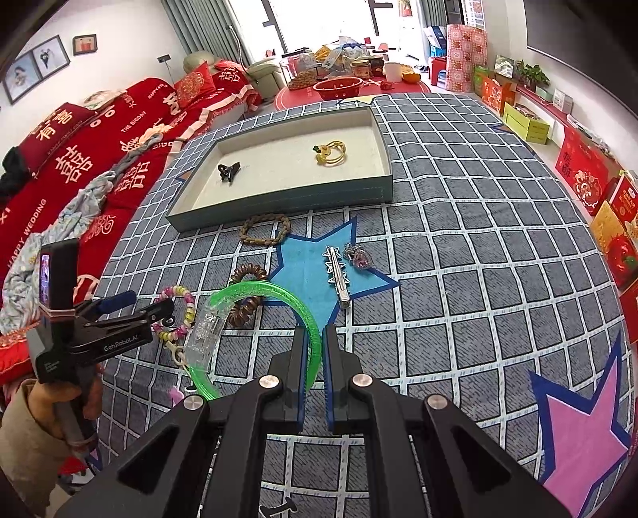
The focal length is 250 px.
how far is the spot at pixel column 432, row 262 from the spot at pixel column 272, row 462 in real life
Tell me briefly.
=> About 20.7 centimetres.
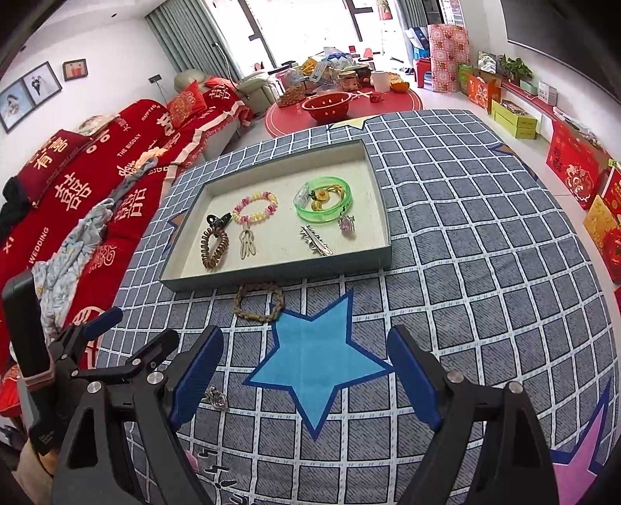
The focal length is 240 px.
how far is the spot at pixel column 120, row 133 from the spot at pixel column 182, row 168 in real life
Tell me briefly.
=> About 92.2 centimetres.
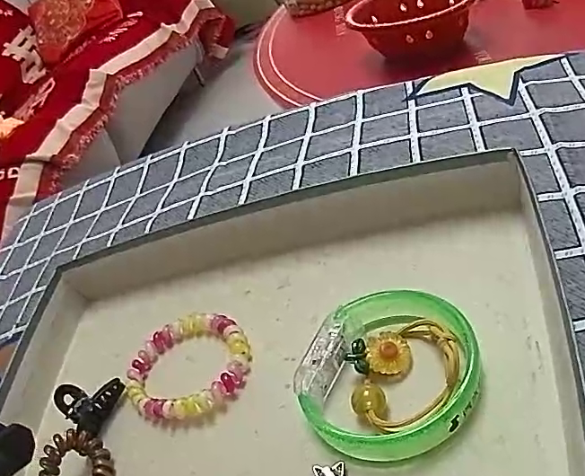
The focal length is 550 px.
how far is the spot at pixel column 422, row 109 from the spot at pixel column 288, row 249 in real life
Tell me briefly.
=> About 15.4 centimetres.
